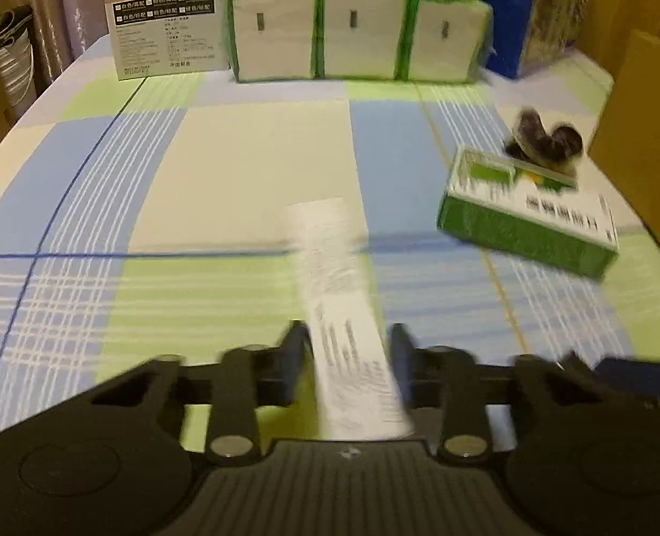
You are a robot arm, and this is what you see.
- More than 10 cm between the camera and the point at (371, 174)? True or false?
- True.
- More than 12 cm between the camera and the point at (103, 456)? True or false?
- False.
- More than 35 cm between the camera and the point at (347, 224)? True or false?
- False.
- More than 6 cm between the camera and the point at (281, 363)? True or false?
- True.
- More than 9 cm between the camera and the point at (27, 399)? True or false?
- True.
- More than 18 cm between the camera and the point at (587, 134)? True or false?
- True.
